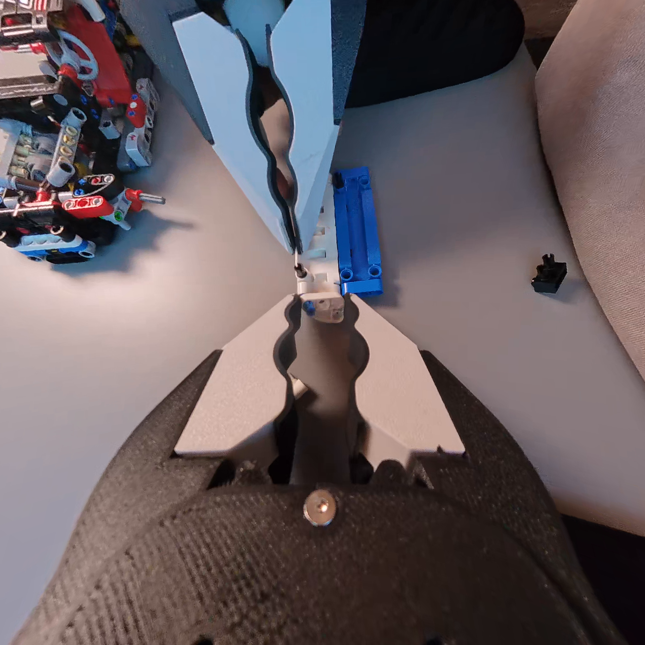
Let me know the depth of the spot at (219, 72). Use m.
0.112
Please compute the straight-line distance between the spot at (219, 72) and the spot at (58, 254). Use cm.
14.5
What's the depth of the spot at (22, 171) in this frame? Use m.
0.158
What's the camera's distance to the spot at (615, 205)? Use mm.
136
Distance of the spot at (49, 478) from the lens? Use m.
0.137
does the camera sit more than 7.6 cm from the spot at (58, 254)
Yep.
